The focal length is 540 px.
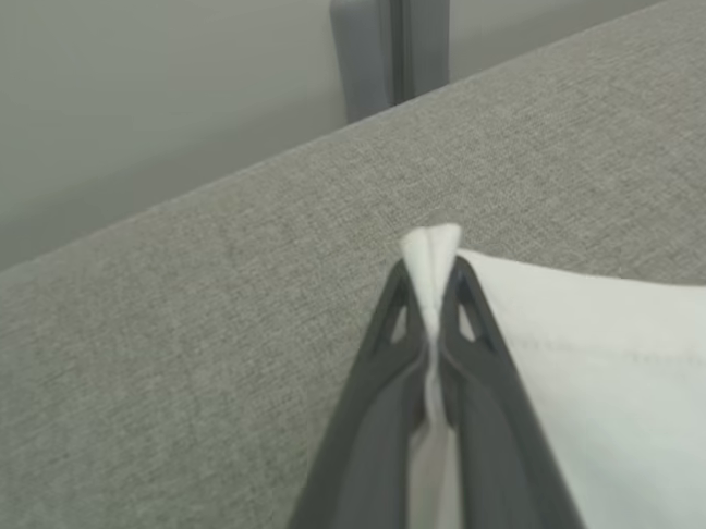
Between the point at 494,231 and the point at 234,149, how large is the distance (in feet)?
1.261

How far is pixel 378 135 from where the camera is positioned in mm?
186

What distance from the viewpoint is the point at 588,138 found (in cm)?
16.4

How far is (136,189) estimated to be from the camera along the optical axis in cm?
49.2

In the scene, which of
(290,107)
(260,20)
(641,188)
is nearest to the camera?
(641,188)

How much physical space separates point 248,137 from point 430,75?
0.174 metres

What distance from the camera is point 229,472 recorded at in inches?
5.00

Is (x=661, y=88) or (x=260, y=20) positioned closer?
(x=661, y=88)

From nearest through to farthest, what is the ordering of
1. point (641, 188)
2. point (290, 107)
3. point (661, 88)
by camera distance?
1. point (641, 188)
2. point (661, 88)
3. point (290, 107)

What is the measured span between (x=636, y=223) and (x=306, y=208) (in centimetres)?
9.9

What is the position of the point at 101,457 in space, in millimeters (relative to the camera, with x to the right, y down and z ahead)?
(-57, 45, 136)

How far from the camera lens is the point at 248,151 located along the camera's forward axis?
19.68 inches

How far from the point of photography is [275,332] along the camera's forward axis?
145 millimetres

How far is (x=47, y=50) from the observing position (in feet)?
1.225

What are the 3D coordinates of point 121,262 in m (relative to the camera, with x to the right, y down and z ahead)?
(-0.068, -0.001, 0.173)

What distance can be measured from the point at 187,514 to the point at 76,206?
422 mm

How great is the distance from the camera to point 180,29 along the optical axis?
1.276 feet

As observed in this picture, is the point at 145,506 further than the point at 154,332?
No

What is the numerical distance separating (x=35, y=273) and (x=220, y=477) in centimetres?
9.5

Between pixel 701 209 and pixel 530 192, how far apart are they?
5.0 cm

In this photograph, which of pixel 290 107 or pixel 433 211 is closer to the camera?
pixel 433 211

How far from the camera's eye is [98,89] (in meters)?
0.407

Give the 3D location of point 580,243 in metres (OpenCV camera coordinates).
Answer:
(0.063, -0.006, 0.141)
